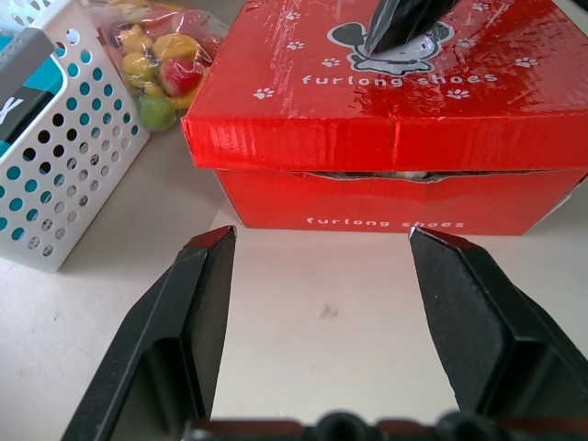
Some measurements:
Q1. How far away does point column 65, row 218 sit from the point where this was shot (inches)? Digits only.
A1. 10.4

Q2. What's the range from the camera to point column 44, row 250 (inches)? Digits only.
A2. 10.1

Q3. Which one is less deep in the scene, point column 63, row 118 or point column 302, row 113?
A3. point column 302, row 113

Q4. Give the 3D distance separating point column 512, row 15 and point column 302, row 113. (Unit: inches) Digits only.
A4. 6.0

